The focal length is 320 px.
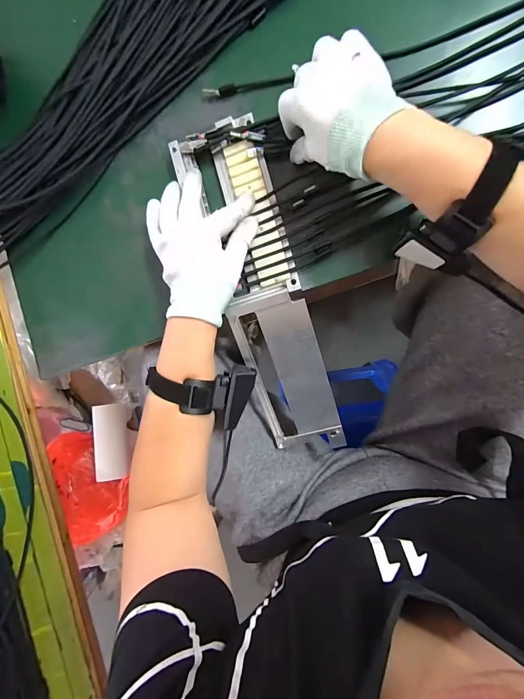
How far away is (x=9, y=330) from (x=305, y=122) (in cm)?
43.4

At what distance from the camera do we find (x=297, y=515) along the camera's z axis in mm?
419

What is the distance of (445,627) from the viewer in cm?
17.4

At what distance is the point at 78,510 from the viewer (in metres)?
0.697

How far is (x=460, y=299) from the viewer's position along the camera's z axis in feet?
1.108

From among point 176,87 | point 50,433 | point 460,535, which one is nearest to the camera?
point 460,535

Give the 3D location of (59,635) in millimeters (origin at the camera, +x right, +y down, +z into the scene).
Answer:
(-253, 358, 395)

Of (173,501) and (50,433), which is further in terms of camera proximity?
(50,433)

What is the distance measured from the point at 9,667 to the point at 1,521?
0.169 metres

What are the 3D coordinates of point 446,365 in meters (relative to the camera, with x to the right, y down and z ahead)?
(0.213, 0.019, 0.364)

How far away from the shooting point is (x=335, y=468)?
1.480ft

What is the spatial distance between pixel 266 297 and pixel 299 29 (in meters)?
0.293

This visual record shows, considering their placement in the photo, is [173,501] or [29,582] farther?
[29,582]

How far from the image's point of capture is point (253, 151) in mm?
344

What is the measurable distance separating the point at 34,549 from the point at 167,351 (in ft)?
1.066

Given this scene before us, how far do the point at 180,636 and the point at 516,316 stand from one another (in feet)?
1.262

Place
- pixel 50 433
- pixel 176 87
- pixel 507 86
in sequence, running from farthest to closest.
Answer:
pixel 50 433 → pixel 176 87 → pixel 507 86

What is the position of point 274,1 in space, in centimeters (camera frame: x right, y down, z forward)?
(1.3, -37.3, 33.8)

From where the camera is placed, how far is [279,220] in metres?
0.349

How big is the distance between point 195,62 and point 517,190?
0.363 m

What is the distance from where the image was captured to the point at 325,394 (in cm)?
37.5

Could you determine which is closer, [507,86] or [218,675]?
[218,675]

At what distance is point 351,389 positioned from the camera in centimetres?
109.8
